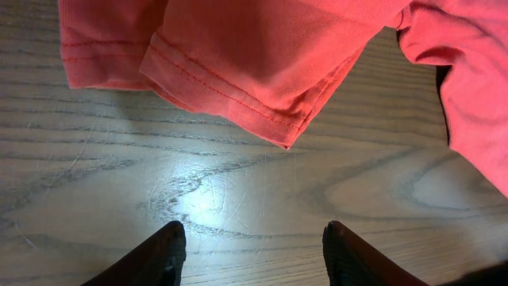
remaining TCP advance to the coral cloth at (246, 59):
2.2 in
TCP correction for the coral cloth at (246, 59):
left: 0.1 in and up: 2.1 in
